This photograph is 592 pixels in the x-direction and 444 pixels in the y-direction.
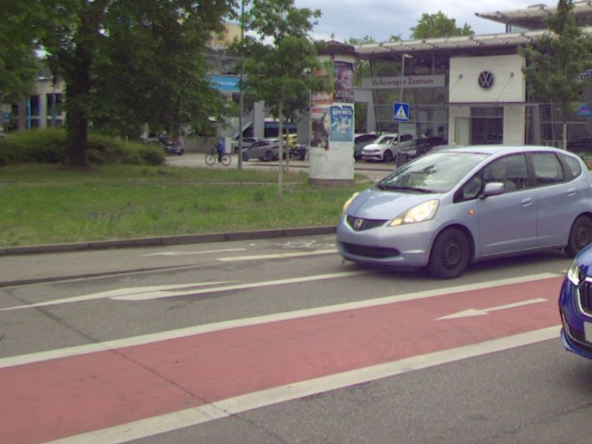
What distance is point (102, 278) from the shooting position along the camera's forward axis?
9.08 meters

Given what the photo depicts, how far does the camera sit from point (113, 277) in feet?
29.6

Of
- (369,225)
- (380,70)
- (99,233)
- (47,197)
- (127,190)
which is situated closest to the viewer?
(369,225)

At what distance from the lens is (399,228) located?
27.8 ft

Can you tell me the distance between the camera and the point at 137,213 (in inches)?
623

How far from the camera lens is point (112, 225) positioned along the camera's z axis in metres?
12.7

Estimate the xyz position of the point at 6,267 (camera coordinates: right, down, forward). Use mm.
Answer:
(-3286, 465, 9697)

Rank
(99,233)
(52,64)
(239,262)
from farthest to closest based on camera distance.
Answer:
(52,64) > (99,233) > (239,262)

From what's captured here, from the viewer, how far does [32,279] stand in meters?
8.97

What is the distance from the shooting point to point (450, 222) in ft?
28.5

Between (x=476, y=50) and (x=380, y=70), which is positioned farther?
(x=380, y=70)

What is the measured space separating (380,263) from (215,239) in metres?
4.01

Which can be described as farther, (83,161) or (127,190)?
(83,161)

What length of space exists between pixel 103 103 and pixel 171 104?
8.37 ft

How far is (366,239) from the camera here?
28.6 ft

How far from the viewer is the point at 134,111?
29523 millimetres

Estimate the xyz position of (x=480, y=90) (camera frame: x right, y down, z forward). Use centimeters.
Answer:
(1127, -766, 4570)

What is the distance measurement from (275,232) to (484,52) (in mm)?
41765

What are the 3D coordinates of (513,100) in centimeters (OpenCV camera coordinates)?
(1284, -683, 4390)

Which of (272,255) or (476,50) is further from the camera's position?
(476,50)

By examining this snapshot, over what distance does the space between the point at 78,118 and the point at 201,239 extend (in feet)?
65.2

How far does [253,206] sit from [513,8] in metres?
40.6

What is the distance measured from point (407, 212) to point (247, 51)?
8936mm
